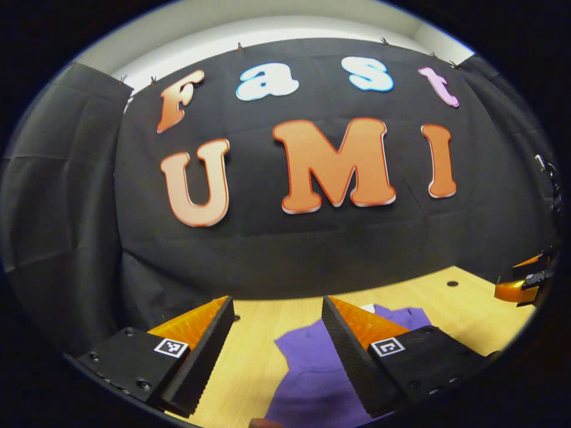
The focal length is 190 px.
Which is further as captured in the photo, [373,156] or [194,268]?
[194,268]

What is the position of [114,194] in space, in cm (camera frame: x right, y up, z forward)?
(-96.7, 13.7, 75.0)

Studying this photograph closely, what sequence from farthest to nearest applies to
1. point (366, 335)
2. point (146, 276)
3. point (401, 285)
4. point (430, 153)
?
1. point (146, 276)
2. point (401, 285)
3. point (430, 153)
4. point (366, 335)

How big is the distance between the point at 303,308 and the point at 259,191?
0.519 metres

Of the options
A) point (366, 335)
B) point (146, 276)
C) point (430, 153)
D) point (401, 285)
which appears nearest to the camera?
point (366, 335)

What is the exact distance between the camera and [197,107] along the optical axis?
650 mm

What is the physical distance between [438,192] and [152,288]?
139.9 cm

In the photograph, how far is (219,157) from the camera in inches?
25.65

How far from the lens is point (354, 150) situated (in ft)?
1.893

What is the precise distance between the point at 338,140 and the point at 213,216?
0.554 meters

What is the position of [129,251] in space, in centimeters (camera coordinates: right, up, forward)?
(-85.4, -23.2, 76.7)

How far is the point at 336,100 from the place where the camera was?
574mm

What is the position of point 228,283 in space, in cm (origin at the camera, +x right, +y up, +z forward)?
(-24.0, -33.5, 72.9)

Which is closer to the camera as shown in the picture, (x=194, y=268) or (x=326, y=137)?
(x=326, y=137)

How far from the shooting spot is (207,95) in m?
0.640

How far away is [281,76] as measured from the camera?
0.590 metres

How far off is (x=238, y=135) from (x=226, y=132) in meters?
0.055

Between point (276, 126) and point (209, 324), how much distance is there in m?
0.678

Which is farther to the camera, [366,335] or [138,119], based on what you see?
[138,119]

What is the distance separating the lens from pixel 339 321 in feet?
0.326

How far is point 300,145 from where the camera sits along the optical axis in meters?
0.600

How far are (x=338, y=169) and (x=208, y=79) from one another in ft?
2.529

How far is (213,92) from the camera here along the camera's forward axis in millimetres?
635
